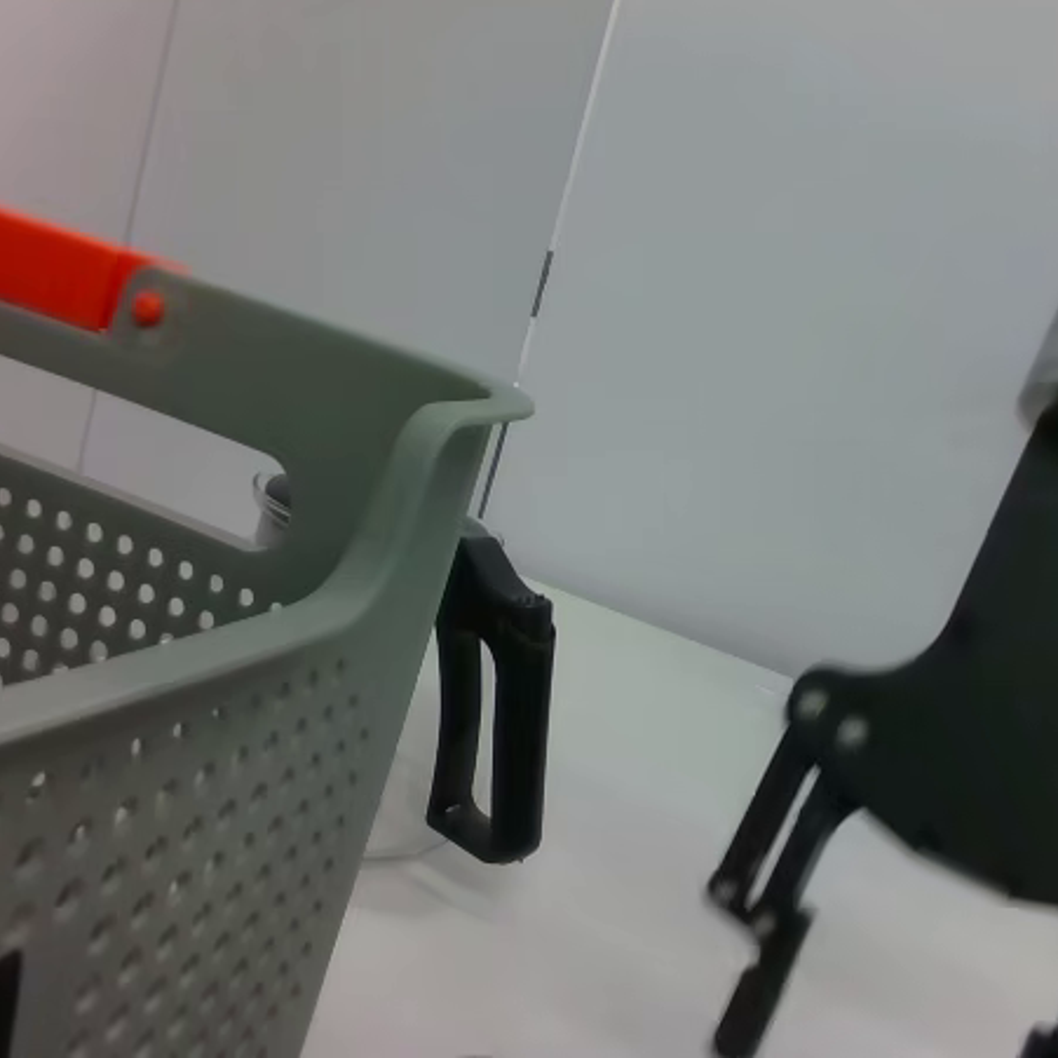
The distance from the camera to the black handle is 0.48 meters.
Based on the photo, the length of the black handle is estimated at 0.11 meters.
